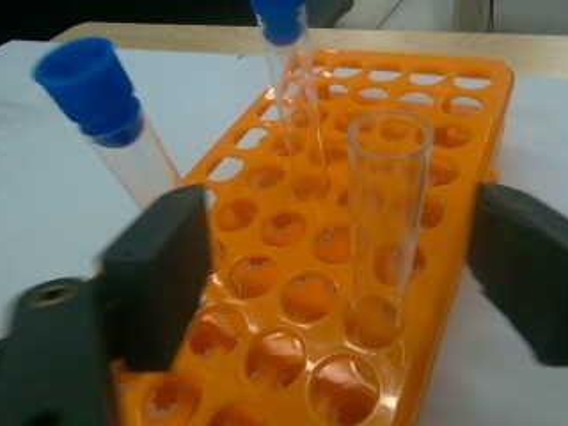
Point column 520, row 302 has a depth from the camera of eight centimetres.
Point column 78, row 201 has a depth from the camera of twenty-seven centimetres.
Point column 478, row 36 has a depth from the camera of thirty-four centimetres.
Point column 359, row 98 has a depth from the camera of twenty centimetres.
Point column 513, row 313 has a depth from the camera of eight centimetres.
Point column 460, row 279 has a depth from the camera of seventeen centimetres.
